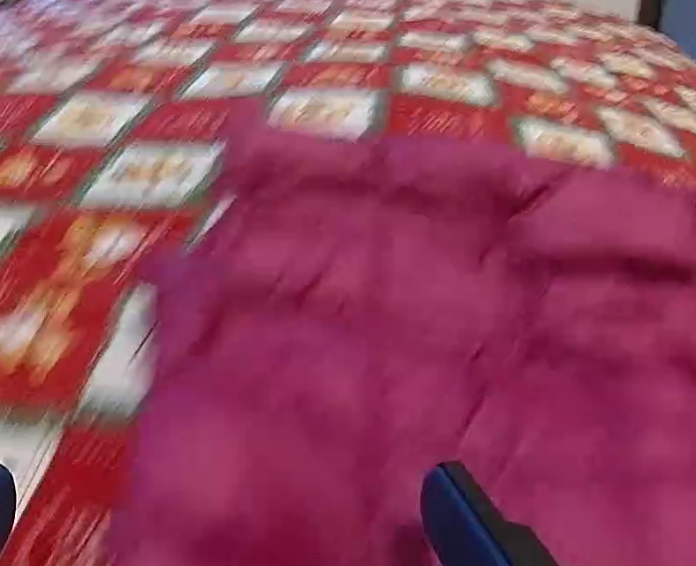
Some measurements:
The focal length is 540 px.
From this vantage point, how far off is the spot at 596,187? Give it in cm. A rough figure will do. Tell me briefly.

The depth of the spot at 596,187 is 21 centimeters.

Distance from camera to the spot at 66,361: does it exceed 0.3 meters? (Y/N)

N

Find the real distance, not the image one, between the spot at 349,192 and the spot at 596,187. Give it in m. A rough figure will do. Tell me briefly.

The distance separating the spot at 349,192 and the spot at 596,187 is roughly 0.11 meters.

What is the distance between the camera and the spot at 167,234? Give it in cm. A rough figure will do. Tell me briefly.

The z-distance from the camera to the spot at 167,234 is 28 centimeters.

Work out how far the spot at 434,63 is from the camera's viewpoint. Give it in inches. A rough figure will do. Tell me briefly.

The distance from the camera to the spot at 434,63 is 20 inches.

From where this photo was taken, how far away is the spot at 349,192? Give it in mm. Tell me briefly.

The estimated depth of the spot at 349,192 from the camera is 213 millimeters.

